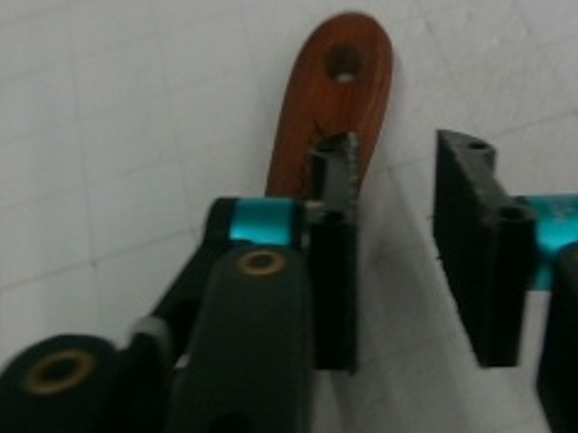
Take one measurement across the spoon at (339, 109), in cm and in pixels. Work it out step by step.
Real size ≈ 2.3 cm
Opposite edges: (284, 96), (384, 120)
Apparent size = √((384 − 284)² + (120 − 96)²) = 103 px
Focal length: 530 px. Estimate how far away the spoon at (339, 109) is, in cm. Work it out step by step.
Distance from the camera = focal length × real size / apparent size = 530 × 2.3 / 103 = 11.8 cm
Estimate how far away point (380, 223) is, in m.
0.12
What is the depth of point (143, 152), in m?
0.13
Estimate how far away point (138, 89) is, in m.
0.14
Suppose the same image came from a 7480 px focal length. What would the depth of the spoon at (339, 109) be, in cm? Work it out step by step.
Distance from the camera = focal length × real size / apparent size = 7480 × 2.3 / 103 = 167.0 cm
